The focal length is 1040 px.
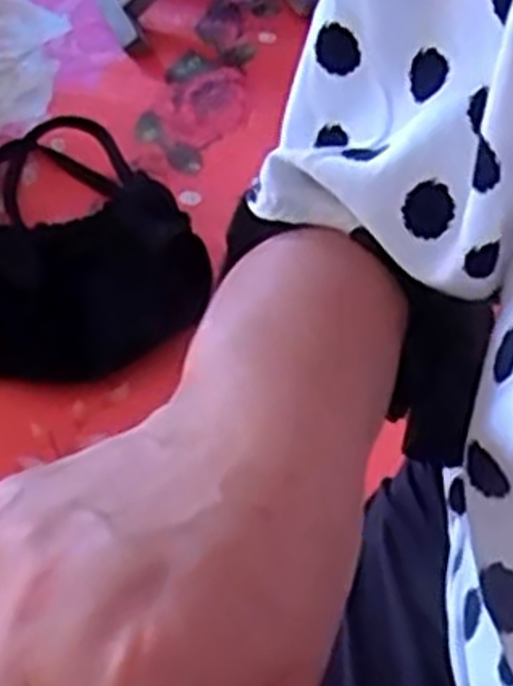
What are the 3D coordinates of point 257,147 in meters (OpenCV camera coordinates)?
(0.001, -0.210, 1.099)

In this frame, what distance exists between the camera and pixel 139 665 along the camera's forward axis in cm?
20.8

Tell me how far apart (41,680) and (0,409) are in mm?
675

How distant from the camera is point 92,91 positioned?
3.614 ft

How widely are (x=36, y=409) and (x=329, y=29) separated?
61.0cm

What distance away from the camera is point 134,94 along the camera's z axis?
110.5 cm

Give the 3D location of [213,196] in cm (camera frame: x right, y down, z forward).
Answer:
(-4.3, -14.7, 102.9)

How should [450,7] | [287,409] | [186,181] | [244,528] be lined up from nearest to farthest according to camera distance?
[244,528]
[287,409]
[450,7]
[186,181]

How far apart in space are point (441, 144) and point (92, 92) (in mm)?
873

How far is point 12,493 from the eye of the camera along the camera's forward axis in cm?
24.7

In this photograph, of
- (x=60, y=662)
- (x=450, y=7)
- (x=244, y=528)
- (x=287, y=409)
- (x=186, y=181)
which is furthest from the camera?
(x=186, y=181)

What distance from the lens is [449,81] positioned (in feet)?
0.970

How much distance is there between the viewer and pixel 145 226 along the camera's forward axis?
2.914 feet

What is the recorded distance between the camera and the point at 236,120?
111.6 cm

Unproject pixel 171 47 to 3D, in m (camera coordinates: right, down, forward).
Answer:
(-0.097, -0.338, 1.162)

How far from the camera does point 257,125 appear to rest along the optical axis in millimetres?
1120

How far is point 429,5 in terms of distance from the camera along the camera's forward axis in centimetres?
29.5

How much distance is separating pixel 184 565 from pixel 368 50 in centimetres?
16.9

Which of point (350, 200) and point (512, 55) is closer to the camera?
point (512, 55)

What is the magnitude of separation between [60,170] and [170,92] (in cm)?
17.1

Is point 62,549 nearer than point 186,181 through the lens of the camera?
Yes

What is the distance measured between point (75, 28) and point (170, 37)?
0.119m
